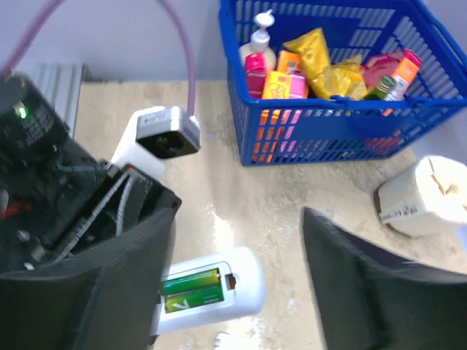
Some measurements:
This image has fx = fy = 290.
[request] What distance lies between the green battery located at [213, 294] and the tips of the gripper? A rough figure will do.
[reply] 3 inches.
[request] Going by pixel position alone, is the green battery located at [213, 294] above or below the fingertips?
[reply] Below.
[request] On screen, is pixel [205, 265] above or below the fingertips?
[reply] Below.
